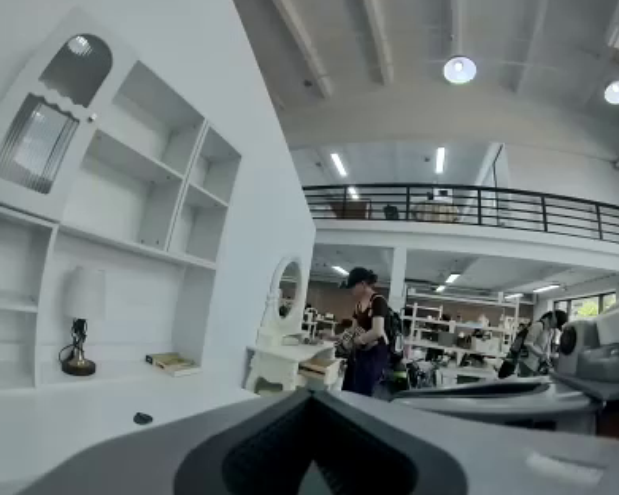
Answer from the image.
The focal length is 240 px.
Question: What's the length of the vector from point (276, 327) to point (237, 329), in centimeters? Just the number.
Answer: 46.8

Question: depth from camera for point (464, 237)
(in centimeters) Just the number.
Answer: 362.3

Question: From the camera, how far is point (156, 418), in centimeters? Just the number.
Answer: 51.7

Question: From this vantage point, how far off is point (237, 329), in centimeters? Just the number.
Answer: 161.0

Question: Quick sanity check: point (276, 327) more than 100 cm out from the camera? Reply YES or NO.
Answer: YES

Question: Is the camera closer to point (170, 138) than to point (116, 284)? Reply YES or NO.
Answer: NO

Question: Estimate how far from the lens point (153, 316) is. (in centimeters) Just the number.
Answer: 102.1

